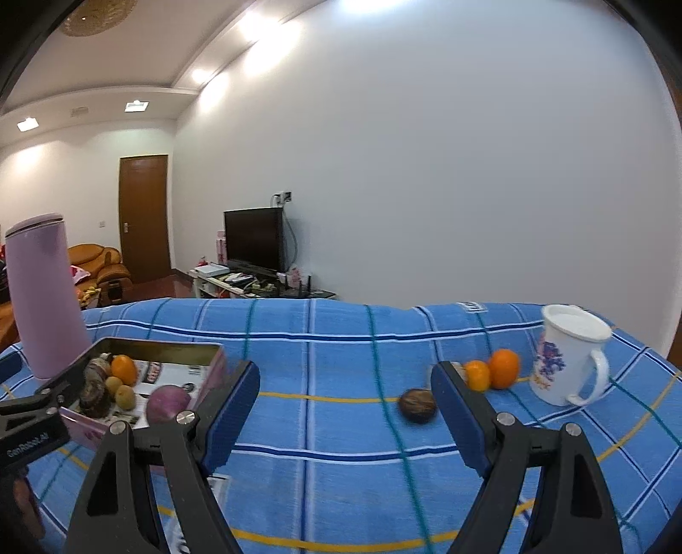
Work out how much farther the surface at (325, 115) lies from the camera than the brown fruit near (418, 405) does. 46.5 inches
Kindly provide the distance between the brown fruit near (418, 405) and the surface at (443, 237). 43.4 inches
How far away from the viewer does the surface at (446, 426) sit? 8.4 inches
Which is closest to the camera between the surface at (182, 355) and the surface at (443, 237)? the surface at (182, 355)
What's the camera depth reading for the surface at (462, 361)? 11.6 inches
What is the depth value of the surface at (256, 120)? 71.0 inches
Could you estimate how far the surface at (174, 297) is from the camera? 111.7 inches
